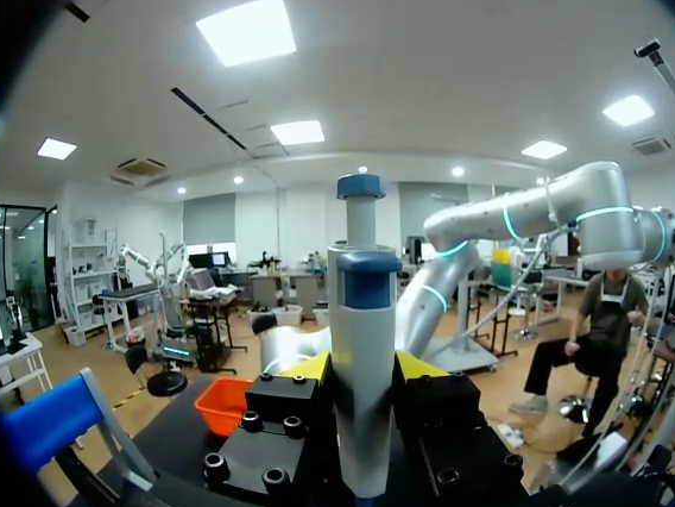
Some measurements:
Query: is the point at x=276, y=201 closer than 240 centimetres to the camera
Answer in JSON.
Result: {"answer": false}
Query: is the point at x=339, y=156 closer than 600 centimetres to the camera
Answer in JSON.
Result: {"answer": true}
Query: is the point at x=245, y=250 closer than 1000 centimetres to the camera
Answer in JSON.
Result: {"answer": true}
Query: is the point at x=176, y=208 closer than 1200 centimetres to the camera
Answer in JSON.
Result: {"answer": true}
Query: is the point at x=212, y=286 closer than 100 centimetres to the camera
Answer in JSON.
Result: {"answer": false}
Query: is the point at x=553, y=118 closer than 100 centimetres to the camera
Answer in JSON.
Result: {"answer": false}
